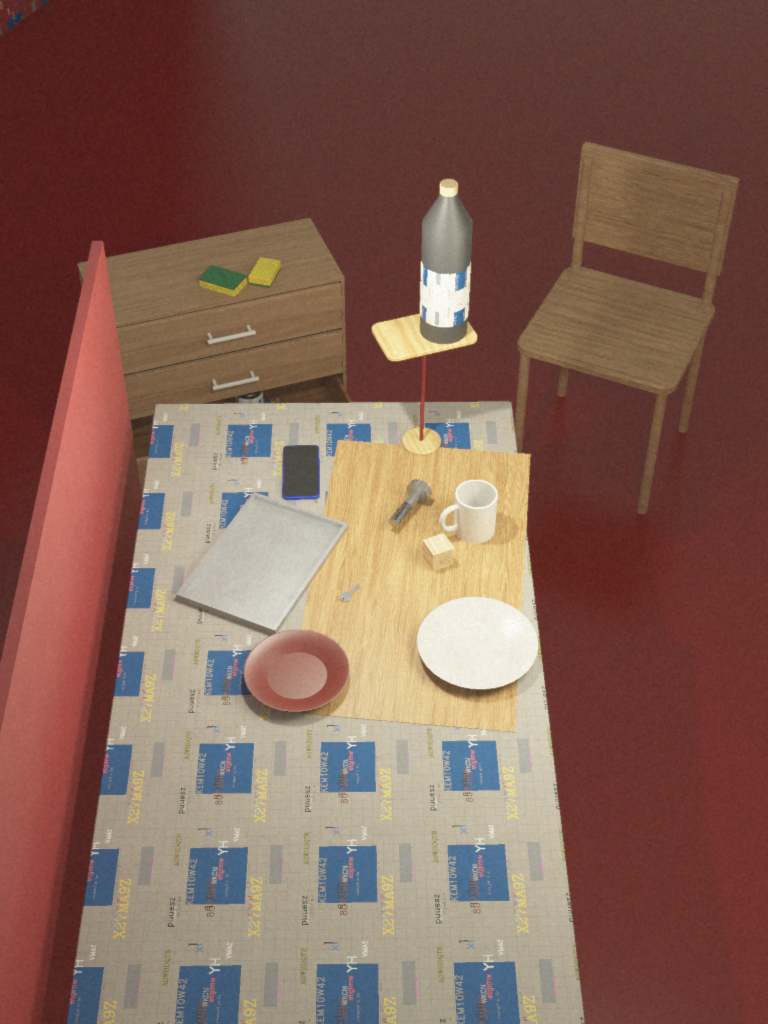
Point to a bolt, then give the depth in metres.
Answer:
(415, 495), 2.785 metres

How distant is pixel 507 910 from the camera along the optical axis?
2.20m

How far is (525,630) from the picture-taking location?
2.57 meters

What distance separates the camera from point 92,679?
2.62 metres

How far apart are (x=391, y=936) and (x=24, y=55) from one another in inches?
189.19

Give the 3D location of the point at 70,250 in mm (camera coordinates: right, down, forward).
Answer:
(-1063, -887, 5050)

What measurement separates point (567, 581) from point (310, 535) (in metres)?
1.37

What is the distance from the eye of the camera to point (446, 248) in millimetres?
2574

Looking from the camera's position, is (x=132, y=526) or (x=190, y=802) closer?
(x=190, y=802)

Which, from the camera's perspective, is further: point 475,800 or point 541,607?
point 541,607

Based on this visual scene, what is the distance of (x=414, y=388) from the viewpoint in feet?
14.88

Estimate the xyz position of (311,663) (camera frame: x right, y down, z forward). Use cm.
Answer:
(-12.3, 25.8, 253.2)

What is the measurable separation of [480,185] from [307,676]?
3.22 m

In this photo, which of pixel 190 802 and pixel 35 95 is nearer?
pixel 190 802

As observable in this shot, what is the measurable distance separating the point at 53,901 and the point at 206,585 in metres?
0.63

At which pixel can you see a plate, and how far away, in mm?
(296, 670), 2521 mm

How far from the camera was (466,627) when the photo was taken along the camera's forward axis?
2.59m

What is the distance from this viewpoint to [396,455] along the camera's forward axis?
9.557ft

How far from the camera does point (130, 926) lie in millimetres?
2182
